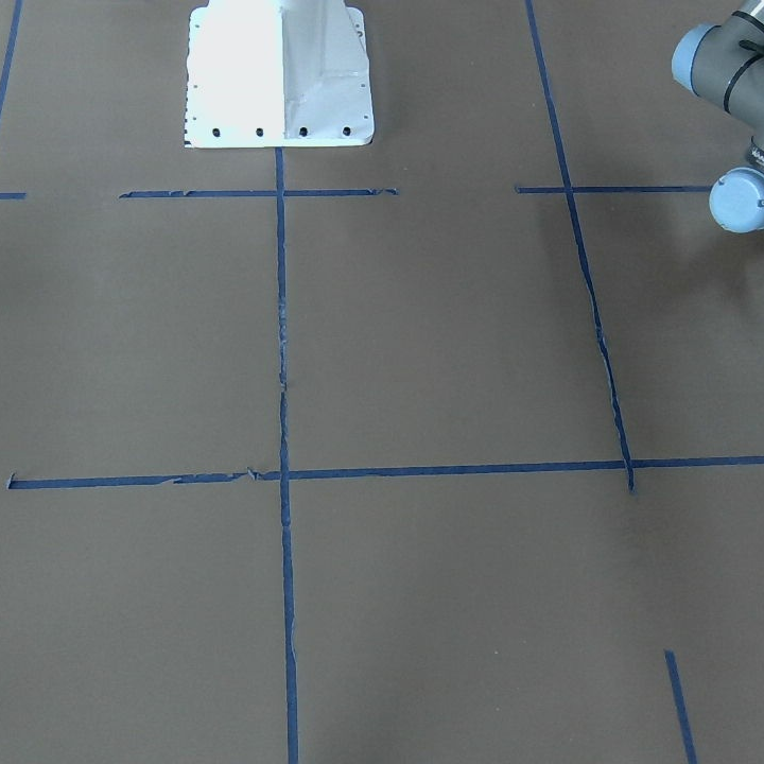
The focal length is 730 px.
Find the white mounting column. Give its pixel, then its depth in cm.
(261, 73), 99.7 cm
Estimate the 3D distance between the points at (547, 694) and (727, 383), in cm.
45.0
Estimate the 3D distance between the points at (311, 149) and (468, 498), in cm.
53.0
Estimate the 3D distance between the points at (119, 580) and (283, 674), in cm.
20.0
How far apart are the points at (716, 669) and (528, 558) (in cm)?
21.9
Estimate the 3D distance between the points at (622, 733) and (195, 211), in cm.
79.1
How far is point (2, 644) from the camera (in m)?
0.753
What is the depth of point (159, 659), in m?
0.751
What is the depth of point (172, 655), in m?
0.755
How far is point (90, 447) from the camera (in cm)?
84.2
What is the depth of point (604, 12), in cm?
117.9
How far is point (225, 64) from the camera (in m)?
1.044
